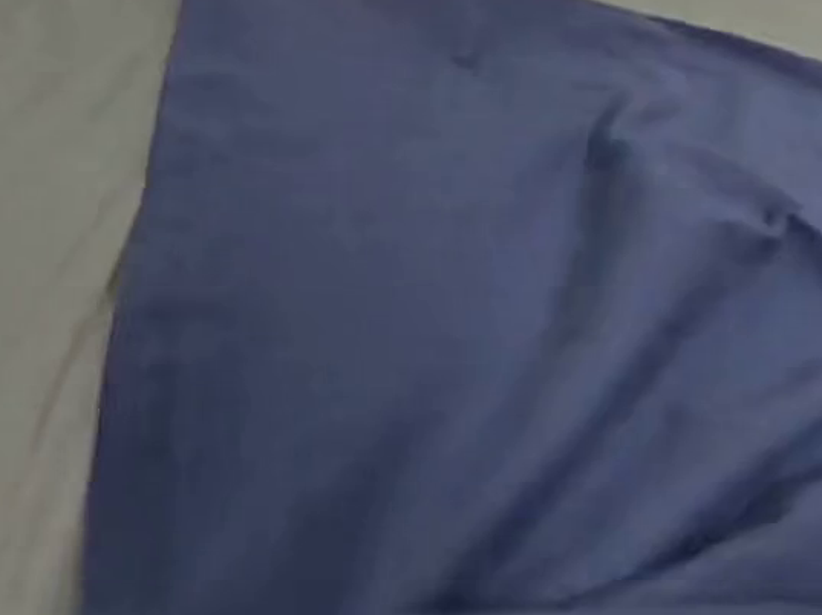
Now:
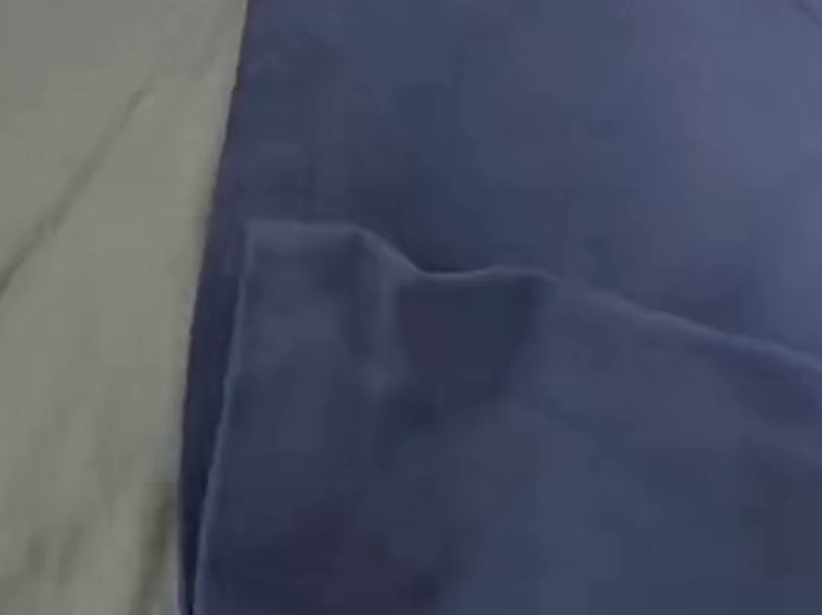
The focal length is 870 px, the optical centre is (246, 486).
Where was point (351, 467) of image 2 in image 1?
[129, 561]
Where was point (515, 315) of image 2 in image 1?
[264, 456]
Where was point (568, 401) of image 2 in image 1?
[298, 516]
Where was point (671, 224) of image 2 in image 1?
[408, 385]
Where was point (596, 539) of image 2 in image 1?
[310, 614]
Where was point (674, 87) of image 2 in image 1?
[434, 278]
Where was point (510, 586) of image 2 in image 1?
out of view
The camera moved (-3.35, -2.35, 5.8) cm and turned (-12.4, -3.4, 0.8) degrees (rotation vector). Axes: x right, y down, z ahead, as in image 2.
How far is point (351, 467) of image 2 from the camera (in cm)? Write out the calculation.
Match in image 1: (129, 561)
Lens distortion: small
Without the rotation = (129, 561) rotated by (12.4, 3.4, -0.8) degrees = (181, 373)
Disparity in x = 181 − 351 = -170 px
Pixels from centre = 181 − 246 = -65 px
Depth = (focal length × move right − pixels from centre × move ahead) ÷ disparity = (870 × (-3.35) − (-65) × 5.8) ÷ (-170) = (-2914.5 − (-377)) ÷ (-170) = -2537.5 ÷ (-170) = 14.9 cm
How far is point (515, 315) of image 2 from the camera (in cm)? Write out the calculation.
Match in image 1: (264, 456)
Lens distortion: too large to triangulate
Depth ≈ 15.9 cm
